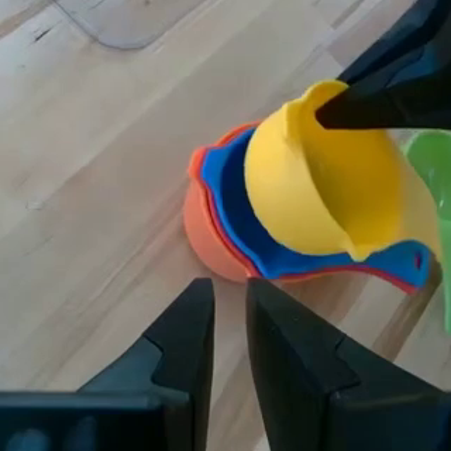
Distance from the jaw tips to the stacked cups located at (226, 224) along the approach axis? -> 105 mm
Hey, is the hand aimed at the stacked cups located at (226, 224) to within about 10 mm? Write 1 for yes and 0 for no. -> 0
